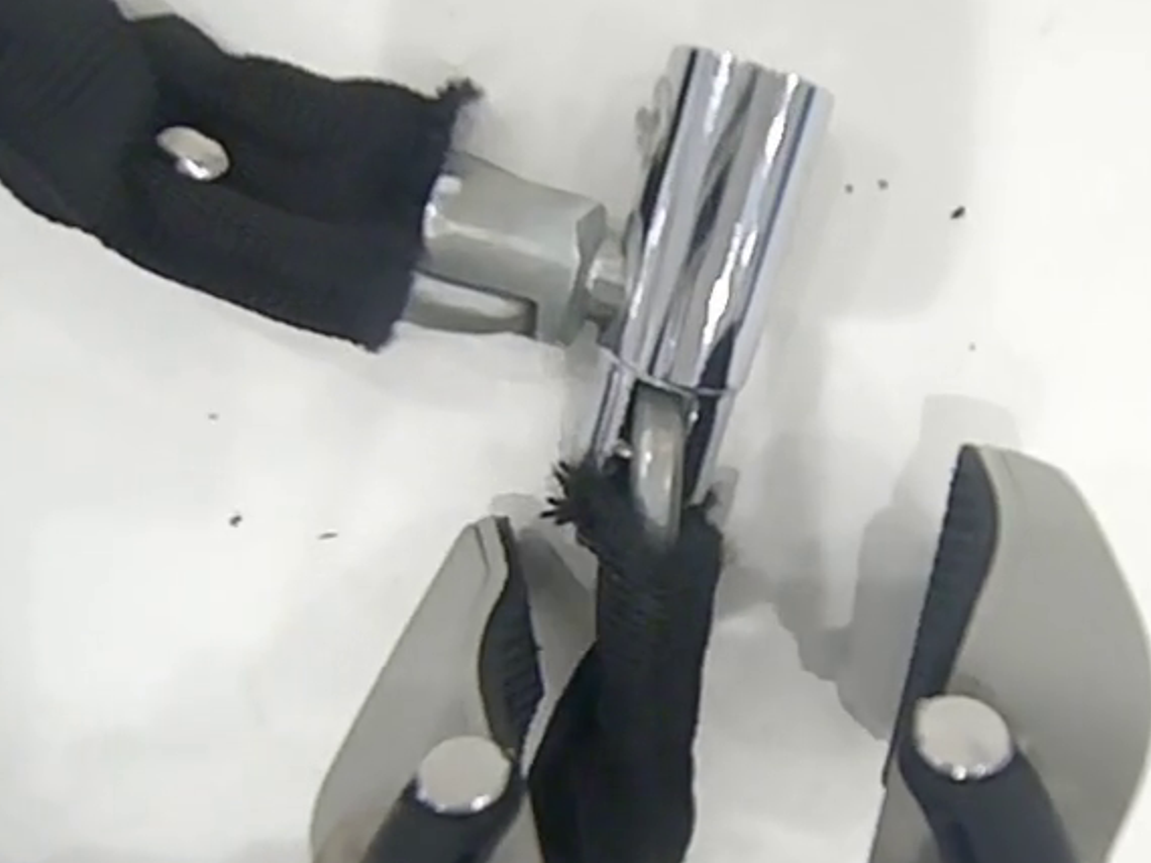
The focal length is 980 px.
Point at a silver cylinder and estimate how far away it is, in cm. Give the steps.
Location: (727, 144)
Edges: (648, 404), (754, 62)
Size in pixels = sqrt((754 - 648)^2 + (404 - 62)^2) = 358 px
Physical size ≈ 3.6 cm
Depth = focal length * physical size / size in pixels = 980 * 3.6 / 358 = 9.9 cm
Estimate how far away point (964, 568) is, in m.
0.102
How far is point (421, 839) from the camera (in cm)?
7.5
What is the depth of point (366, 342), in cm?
9.9
